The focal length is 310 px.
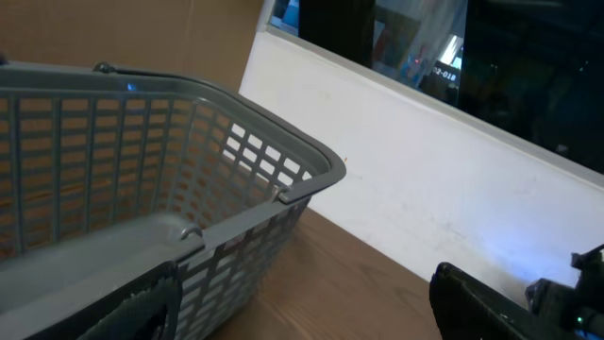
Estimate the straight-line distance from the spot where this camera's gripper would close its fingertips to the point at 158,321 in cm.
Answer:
4.2

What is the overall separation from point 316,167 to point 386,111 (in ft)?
1.200

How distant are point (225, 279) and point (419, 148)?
529mm

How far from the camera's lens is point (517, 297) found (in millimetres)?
641

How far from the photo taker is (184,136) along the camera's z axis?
1.627 ft

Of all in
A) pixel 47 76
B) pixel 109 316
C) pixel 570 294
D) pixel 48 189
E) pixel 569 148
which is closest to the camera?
pixel 109 316

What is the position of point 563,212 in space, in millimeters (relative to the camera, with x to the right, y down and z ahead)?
(499, 82, 581)

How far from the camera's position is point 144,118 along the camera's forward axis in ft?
1.424

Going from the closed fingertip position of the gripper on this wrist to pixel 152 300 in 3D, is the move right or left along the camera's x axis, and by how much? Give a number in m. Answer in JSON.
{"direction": "left", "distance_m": 0.039}

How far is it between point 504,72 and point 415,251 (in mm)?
427

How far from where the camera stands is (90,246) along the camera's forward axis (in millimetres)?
438

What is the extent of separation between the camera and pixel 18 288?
0.356m

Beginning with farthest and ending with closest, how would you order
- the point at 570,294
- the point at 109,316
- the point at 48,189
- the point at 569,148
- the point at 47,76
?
the point at 569,148 → the point at 570,294 → the point at 48,189 → the point at 47,76 → the point at 109,316

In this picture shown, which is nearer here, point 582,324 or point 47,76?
point 47,76

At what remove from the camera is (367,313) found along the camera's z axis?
56.1cm

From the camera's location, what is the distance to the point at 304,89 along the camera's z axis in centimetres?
77.1

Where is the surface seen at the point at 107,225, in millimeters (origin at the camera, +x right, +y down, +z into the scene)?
(-297, 83, 460)

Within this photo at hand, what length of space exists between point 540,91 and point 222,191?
632 millimetres

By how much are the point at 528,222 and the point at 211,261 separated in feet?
2.096

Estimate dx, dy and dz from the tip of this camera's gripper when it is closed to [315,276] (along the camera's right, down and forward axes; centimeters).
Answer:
(2.5, 17.3, 50.2)

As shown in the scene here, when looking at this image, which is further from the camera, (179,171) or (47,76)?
(179,171)

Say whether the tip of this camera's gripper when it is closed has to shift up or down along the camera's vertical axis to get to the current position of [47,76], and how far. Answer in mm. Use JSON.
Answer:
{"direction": "up", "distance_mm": 131}

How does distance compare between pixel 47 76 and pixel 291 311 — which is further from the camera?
pixel 291 311

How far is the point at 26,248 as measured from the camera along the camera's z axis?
14.84 inches

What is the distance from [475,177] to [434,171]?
0.080m

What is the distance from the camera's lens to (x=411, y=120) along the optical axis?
0.673 metres

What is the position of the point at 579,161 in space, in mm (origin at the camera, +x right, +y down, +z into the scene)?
(542, -17, 594)
